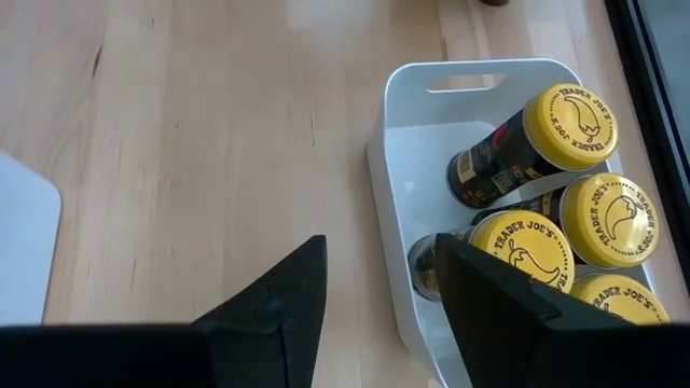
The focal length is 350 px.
1. Need depth of the tray wall at [380, 152] from the camera. [cm] Leave out the unit.
23.6
2. Tell me how far into the scene pixel [78, 254] sits, measured from the camera. [cm] Leave out the unit.
23.2
3. Can you tell if pixel [185, 108] is closer to the camera than pixel [656, 302]?
no
4. So how far away from us is pixel [116, 283] in this picture? [cm] Leave out the unit.
23.1
